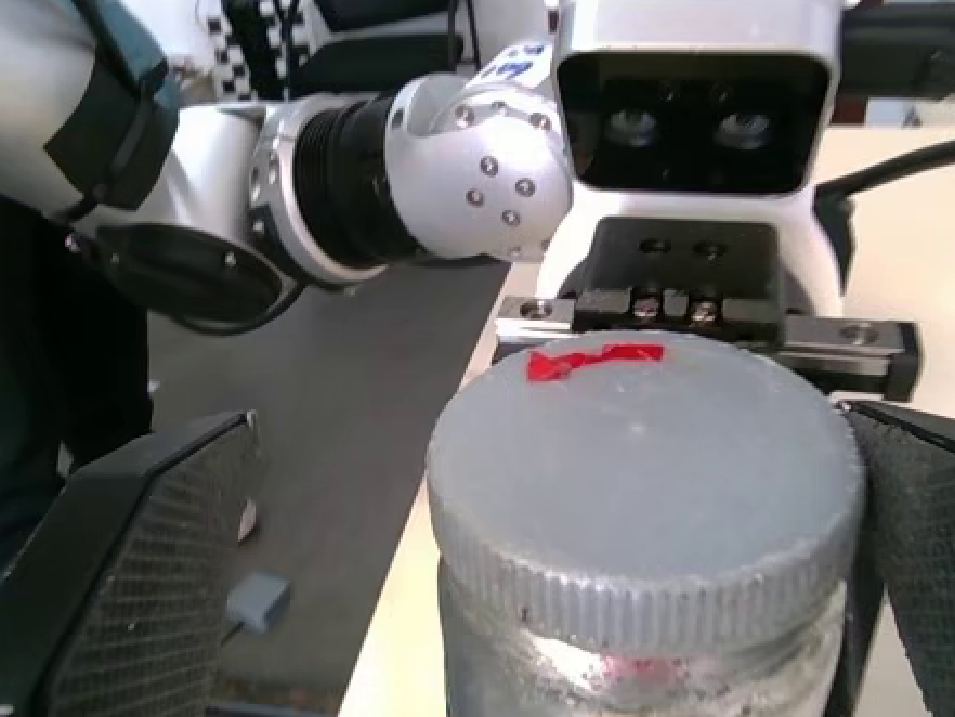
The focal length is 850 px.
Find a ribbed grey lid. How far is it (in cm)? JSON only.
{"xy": [663, 507], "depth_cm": 8.3}
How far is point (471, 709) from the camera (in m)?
0.094
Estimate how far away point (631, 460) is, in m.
0.089
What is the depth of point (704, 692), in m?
0.080
